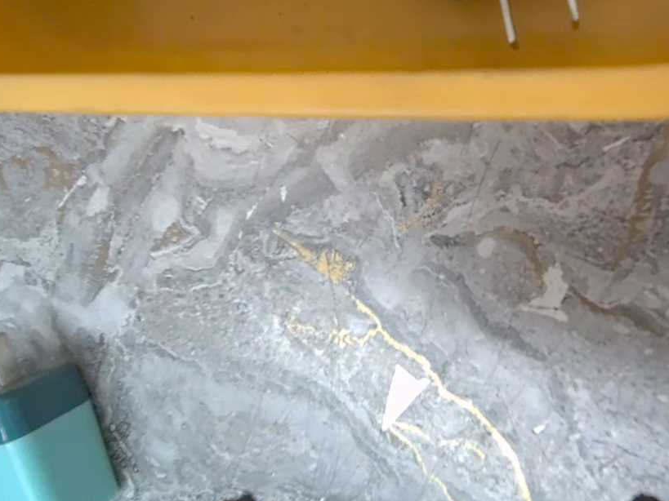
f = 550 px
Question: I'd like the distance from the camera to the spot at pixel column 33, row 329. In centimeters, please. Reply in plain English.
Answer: Measured from the camera, the spot at pixel column 33, row 329 is 21.4cm away.

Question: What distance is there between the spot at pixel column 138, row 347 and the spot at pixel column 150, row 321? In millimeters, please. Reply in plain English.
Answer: Measured in 3D, the distance from the spot at pixel column 138, row 347 to the spot at pixel column 150, row 321 is 10mm.

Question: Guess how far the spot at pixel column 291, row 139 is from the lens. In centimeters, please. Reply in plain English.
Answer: The spot at pixel column 291, row 139 sits 15.5cm from the camera.

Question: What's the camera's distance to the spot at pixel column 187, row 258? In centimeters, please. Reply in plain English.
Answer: Looking through the camera, the spot at pixel column 187, row 258 is about 17.9cm away.

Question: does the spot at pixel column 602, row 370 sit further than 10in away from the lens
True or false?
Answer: false

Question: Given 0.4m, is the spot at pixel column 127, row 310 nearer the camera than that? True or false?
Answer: true

